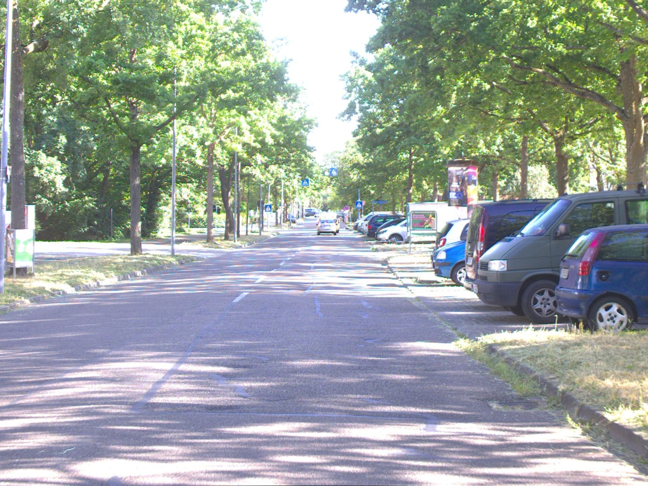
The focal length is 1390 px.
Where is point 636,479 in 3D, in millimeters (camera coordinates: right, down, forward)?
(1921, 1446, 8581)

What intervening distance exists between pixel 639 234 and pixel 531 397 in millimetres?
5689

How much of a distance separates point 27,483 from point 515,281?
42.5ft

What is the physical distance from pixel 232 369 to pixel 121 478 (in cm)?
635

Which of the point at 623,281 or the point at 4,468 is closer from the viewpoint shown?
the point at 4,468

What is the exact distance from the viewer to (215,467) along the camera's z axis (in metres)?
8.63

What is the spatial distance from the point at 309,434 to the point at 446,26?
96.6 ft

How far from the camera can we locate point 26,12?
106ft

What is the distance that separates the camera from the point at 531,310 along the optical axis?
20.6 metres

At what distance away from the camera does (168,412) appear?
11.1 metres

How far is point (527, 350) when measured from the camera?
15659mm

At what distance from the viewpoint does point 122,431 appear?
33.4 ft

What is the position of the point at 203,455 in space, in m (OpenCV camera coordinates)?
(-0.79, 1.39, 9.09)

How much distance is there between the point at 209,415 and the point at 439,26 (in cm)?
3051

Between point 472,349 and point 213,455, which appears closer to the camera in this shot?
point 213,455

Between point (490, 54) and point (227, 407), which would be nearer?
point (227, 407)

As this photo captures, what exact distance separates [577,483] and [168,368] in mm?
6879

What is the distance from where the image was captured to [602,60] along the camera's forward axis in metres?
39.6

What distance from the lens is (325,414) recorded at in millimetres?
11138

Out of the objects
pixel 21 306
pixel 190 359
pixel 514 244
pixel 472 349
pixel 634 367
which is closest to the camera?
pixel 634 367

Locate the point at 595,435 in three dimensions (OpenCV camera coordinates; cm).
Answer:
(202, 142, 1036)

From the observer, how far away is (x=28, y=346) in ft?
59.1

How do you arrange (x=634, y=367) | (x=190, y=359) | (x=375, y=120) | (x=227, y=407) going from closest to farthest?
(x=227, y=407)
(x=634, y=367)
(x=190, y=359)
(x=375, y=120)
